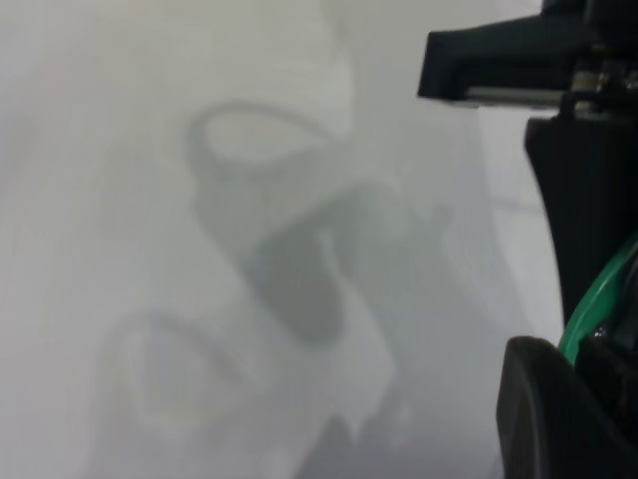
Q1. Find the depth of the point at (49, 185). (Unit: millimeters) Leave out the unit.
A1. 222

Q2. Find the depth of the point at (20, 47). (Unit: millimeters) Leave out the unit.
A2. 243

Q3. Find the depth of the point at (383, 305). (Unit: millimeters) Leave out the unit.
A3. 231

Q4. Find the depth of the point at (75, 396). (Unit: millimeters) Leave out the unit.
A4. 194

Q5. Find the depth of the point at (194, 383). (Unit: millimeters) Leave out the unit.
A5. 204

